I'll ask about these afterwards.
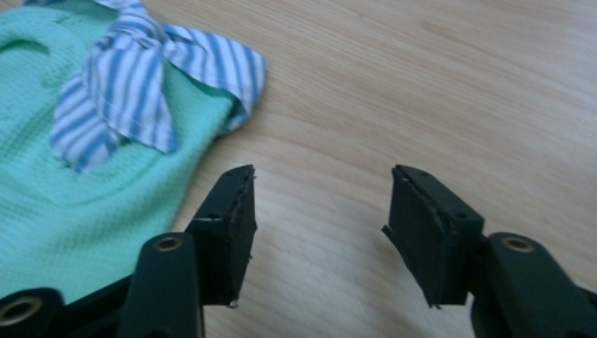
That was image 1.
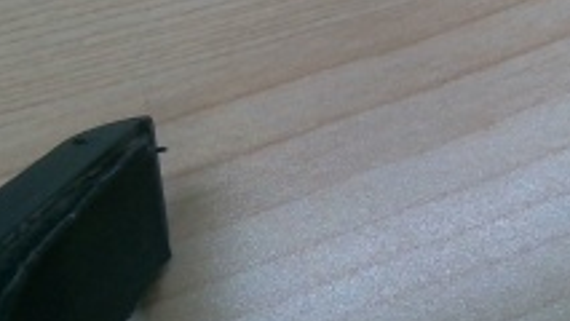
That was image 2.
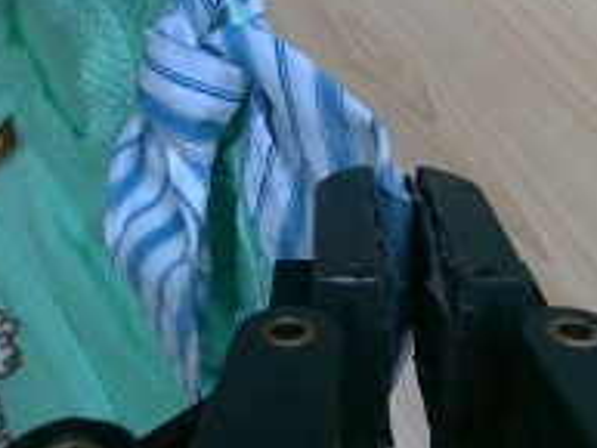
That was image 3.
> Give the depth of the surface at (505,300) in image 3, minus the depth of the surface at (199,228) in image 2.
-31 millimetres
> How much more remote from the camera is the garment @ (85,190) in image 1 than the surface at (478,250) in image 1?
about 57 millimetres
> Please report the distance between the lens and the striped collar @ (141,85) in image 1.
about 130 millimetres
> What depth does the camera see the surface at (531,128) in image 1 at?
about 139 millimetres
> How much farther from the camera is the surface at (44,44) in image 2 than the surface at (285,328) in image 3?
53 millimetres
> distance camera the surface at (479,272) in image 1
about 68 millimetres
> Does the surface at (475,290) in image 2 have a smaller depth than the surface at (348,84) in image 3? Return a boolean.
true
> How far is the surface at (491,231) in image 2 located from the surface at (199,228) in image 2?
about 49 millimetres
